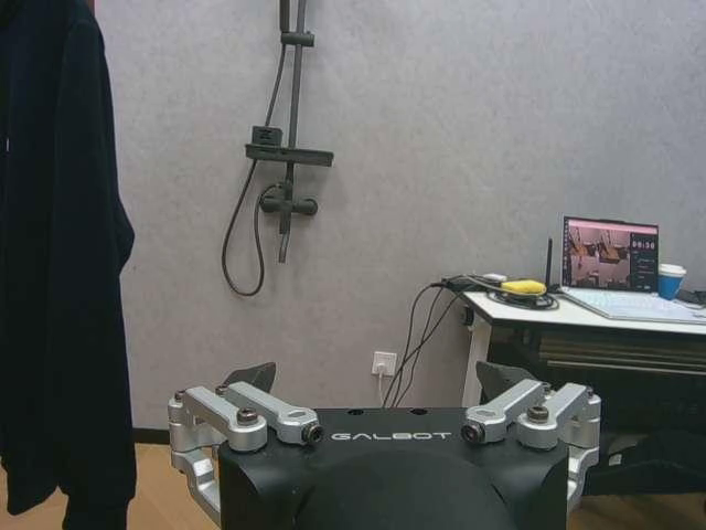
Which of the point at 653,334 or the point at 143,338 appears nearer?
the point at 653,334

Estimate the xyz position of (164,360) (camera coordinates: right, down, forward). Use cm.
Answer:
(-70.4, 33.1, 160.1)

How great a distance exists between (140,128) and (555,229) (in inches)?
58.80

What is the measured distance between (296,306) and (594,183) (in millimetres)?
1162

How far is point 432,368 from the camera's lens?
1638 millimetres

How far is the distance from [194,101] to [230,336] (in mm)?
824

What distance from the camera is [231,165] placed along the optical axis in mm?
1485

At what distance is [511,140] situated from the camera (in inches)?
59.61

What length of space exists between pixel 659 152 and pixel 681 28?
0.410 meters

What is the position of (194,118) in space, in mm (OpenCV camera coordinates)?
(-540, -511, 1454)

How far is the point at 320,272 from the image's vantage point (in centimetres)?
156.5

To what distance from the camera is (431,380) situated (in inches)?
64.81

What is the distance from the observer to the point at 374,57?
4.739 ft

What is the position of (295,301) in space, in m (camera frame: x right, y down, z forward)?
(-0.219, 0.113, 1.581)

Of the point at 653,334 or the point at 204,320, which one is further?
the point at 204,320

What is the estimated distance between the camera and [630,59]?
4.860 feet

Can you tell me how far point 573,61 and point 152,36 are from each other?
1.406 meters

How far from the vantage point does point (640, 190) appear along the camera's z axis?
5.144 feet

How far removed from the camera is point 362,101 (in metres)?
1.468

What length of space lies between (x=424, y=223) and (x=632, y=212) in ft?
2.534
